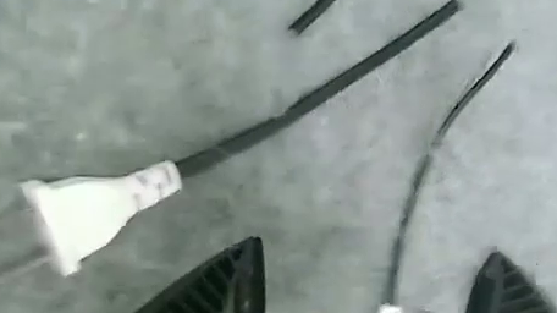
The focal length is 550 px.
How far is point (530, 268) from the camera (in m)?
0.346
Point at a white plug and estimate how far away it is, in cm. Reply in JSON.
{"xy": [80, 213], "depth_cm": 14.7}
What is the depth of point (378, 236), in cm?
23.7
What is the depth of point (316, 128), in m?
0.202
